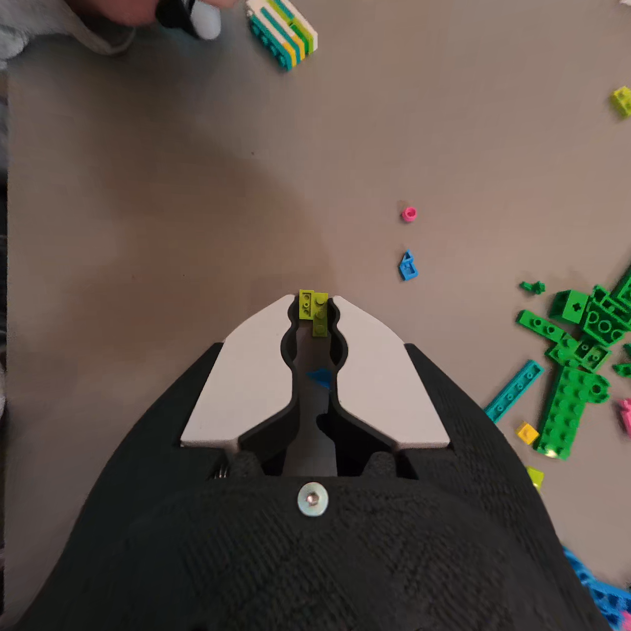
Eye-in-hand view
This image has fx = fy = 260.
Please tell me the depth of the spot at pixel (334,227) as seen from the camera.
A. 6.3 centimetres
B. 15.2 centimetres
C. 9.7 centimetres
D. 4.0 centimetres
B.
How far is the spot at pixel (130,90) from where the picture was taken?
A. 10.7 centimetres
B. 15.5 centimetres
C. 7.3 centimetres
B.
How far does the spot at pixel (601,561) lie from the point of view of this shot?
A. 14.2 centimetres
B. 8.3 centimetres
A.
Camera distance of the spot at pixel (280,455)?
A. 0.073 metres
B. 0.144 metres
B.
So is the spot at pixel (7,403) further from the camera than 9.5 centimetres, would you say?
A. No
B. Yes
B.
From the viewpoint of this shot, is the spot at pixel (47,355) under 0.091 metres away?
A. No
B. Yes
A.
